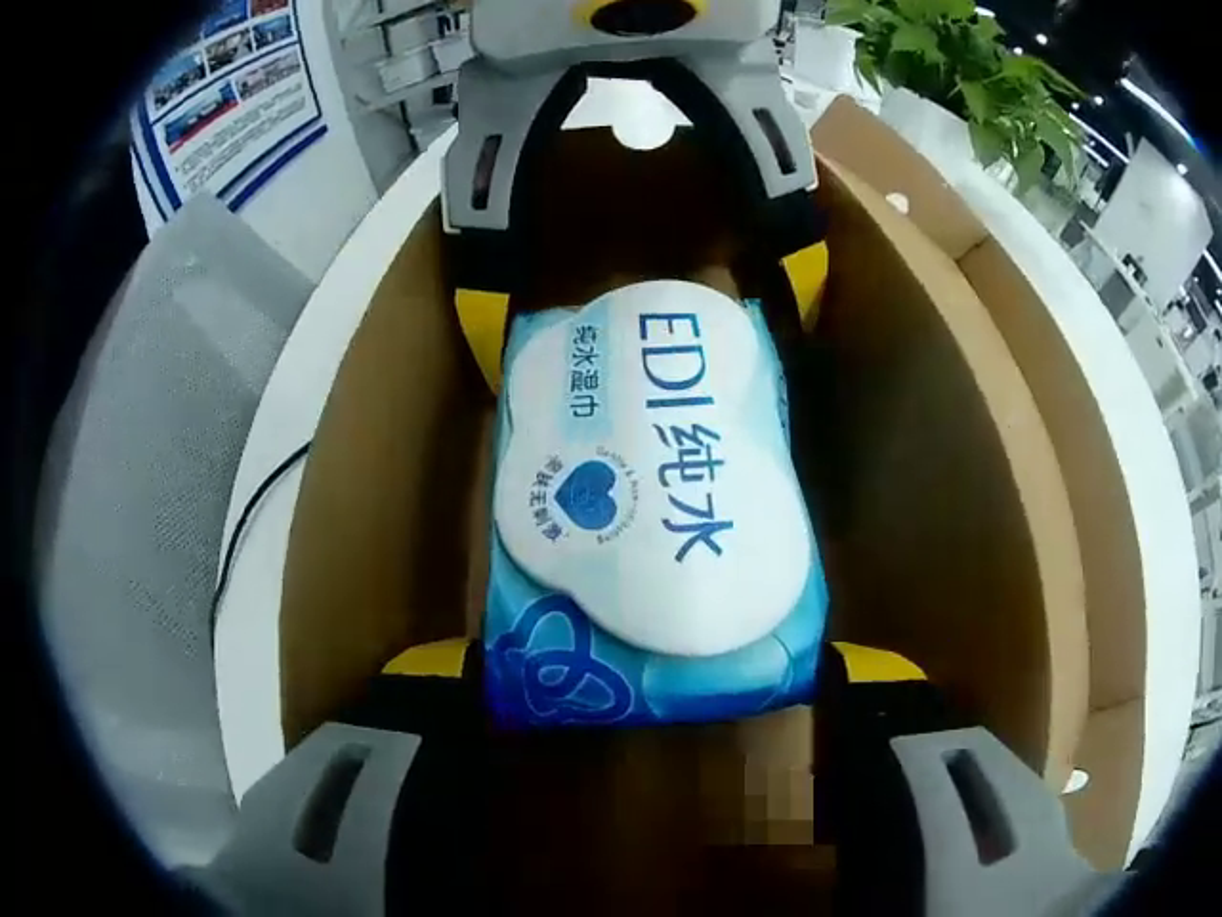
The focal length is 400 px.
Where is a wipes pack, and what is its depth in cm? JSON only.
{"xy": [659, 591], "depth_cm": 8.1}
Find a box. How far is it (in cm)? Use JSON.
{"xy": [923, 447], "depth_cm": 9.2}
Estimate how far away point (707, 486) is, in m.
0.09
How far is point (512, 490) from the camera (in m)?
0.09
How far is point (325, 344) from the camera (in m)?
0.19
